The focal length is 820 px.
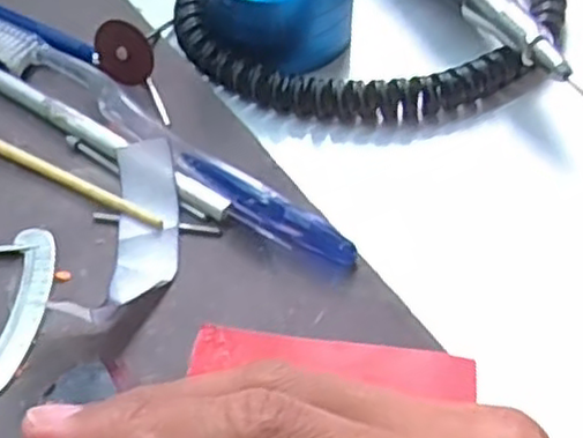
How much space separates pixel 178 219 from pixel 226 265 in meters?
0.02

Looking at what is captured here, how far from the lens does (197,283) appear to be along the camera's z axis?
264 millimetres

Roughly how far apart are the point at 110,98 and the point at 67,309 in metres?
0.09

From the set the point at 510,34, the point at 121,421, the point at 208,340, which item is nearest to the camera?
the point at 121,421

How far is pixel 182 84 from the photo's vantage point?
12.48 inches

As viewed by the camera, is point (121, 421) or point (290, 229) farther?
point (290, 229)

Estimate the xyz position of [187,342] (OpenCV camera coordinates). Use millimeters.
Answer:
(-32, 38, 251)

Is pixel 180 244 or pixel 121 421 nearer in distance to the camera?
pixel 121 421

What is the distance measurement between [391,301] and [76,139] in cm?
13.1

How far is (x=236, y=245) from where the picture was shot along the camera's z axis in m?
0.27

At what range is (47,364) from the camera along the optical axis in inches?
9.72

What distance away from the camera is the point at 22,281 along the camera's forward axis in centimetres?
26.3

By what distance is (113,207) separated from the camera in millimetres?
279

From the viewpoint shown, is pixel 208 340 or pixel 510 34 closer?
pixel 208 340

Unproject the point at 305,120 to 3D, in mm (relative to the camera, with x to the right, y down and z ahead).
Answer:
(5, -37, 312)

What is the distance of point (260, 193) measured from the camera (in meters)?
0.27

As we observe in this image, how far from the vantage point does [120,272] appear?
0.26 metres

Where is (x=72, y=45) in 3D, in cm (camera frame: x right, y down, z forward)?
(-8.6, -6.8, 32.3)

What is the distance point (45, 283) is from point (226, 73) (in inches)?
4.18

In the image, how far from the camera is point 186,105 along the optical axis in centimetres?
31.1

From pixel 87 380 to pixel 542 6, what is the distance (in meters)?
0.23

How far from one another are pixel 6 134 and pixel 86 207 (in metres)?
0.05

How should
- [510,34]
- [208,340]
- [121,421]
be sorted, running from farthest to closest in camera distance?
[510,34], [208,340], [121,421]
